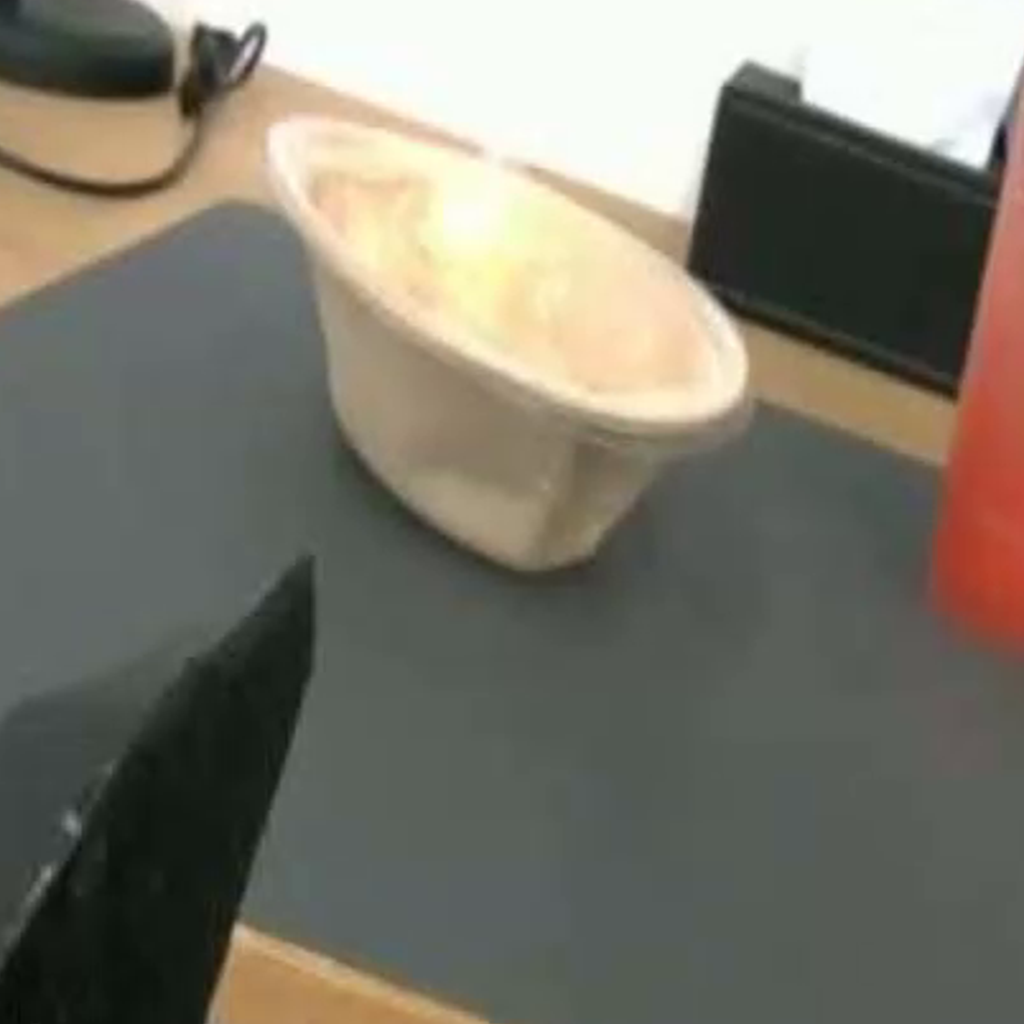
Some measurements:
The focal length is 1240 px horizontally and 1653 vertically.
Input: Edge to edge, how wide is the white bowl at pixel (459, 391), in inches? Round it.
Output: Best guess: 7 in.
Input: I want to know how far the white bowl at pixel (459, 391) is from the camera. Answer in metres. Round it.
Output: Approximately 0.37 m.
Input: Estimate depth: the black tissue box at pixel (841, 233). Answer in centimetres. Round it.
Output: It's roughly 70 cm from the lens.
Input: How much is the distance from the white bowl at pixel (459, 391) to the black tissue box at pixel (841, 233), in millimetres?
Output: Roughly 382 mm in a straight line.
